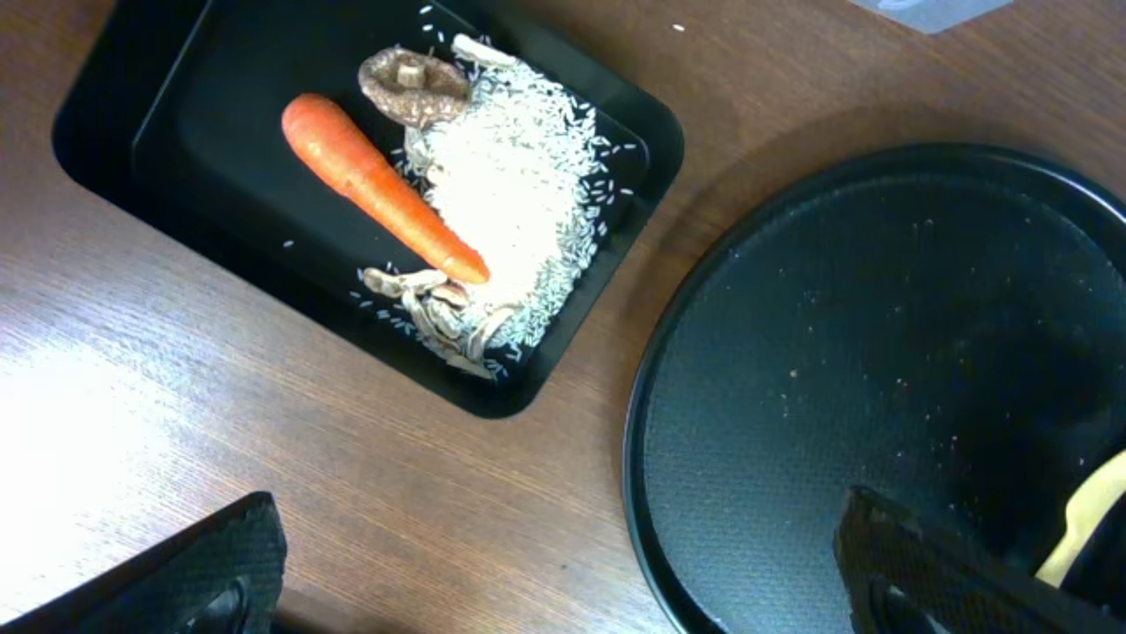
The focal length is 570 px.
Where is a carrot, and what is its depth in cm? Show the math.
Pixel: (379, 185)
Endpoints: (290, 103), (469, 283)
Apparent size = sqrt((469 - 290)^2 + (283 - 103)^2) = 254 px
Actual size ≈ 12.8 cm
Distance from the camera = focal length * actual size / apparent size = 570 * 12.8 / 254 = 28.7 cm
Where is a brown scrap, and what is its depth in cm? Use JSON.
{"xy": [410, 80], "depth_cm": 29.4}
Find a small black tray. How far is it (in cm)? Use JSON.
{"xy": [124, 124], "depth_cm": 30.1}
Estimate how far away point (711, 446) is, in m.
0.35
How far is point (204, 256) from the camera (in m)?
0.30
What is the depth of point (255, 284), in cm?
30.3
